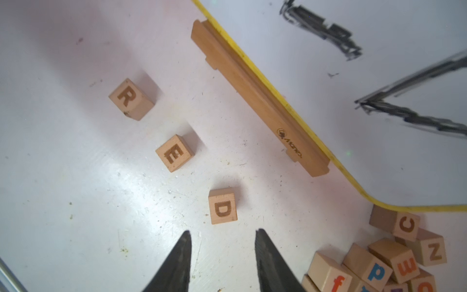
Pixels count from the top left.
hand lateral shift for the small light-wood cube at (127, 96): 11 centimeters to the left
the light-wood letter block at (174, 152) forward offset from the fingertips along the gripper's pointing direction: 10 centimeters
tool-frame up/down offset to the wooden stand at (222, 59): 9 centimeters up
the light-wood letter block at (174, 152) side relative to gripper (left/right): left
